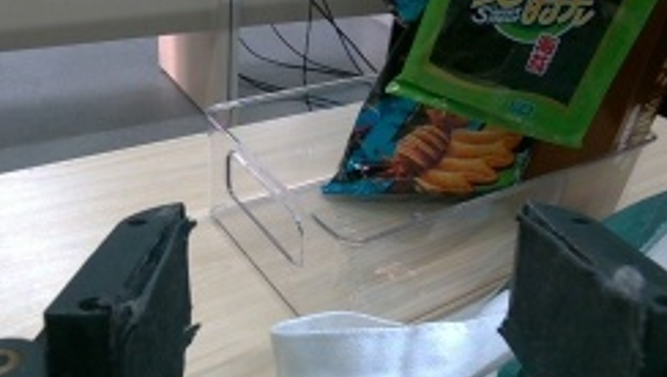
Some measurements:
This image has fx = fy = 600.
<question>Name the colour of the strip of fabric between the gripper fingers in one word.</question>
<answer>White</answer>
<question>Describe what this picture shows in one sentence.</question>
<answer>Two dark gripper fingers are in front of a clear plastic bin holding snack packets on a light wooden surface, with a white fabric strap in the foreground.</answer>
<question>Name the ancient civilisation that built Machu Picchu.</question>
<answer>The Inca</answer>
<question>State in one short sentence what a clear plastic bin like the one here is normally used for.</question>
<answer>It is used for storing and organising items.</answer>
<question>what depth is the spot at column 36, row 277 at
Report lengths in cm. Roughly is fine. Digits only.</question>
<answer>33</answer>
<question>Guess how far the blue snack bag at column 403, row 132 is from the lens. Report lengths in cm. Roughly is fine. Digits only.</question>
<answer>39</answer>
